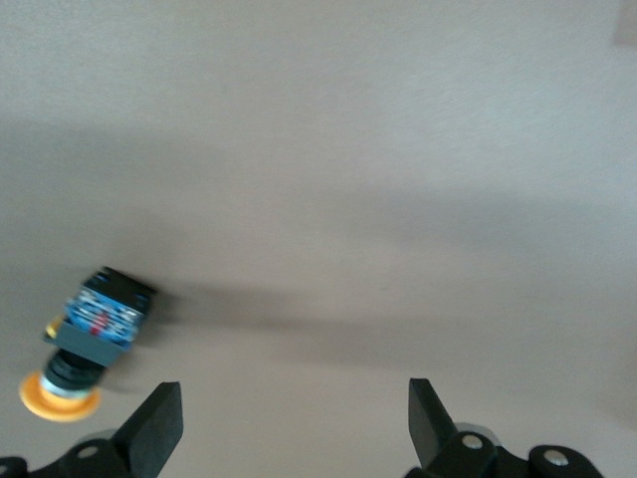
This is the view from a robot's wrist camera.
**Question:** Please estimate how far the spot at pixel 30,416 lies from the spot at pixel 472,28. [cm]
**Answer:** 35.2 cm

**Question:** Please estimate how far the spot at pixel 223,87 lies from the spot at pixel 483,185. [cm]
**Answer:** 16.1 cm

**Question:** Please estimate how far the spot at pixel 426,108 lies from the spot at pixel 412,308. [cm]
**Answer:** 12.4 cm

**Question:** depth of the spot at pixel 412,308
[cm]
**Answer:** 25.3 cm

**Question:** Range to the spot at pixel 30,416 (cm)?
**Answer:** 24.3 cm

